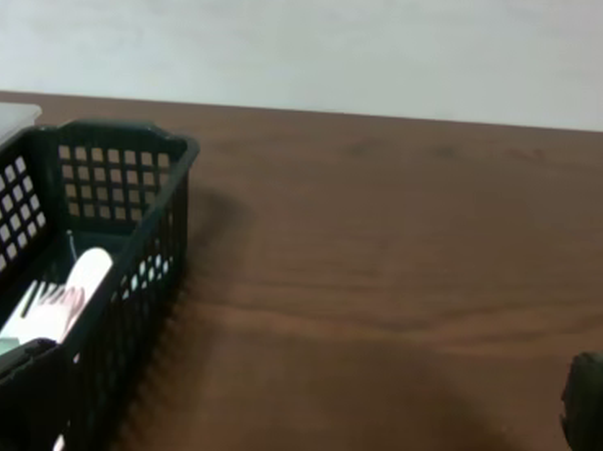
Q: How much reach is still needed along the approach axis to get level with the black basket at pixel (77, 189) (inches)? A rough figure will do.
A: Estimated 11 in.
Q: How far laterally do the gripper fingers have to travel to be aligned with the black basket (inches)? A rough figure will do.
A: For the black basket: 7 in left.
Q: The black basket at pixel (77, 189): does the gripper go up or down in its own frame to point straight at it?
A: The gripper should go down.
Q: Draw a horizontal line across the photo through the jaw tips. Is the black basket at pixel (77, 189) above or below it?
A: In the photo, the black basket at pixel (77, 189) is above the jaw tips.
